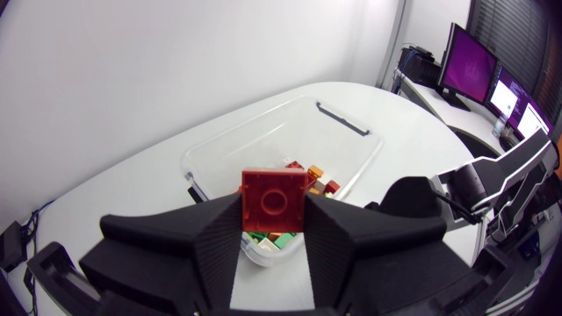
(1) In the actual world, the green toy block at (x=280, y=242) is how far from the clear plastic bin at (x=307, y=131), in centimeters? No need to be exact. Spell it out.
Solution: Twenty-four centimetres
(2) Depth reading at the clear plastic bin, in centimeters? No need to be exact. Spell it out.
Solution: Forty-three centimetres
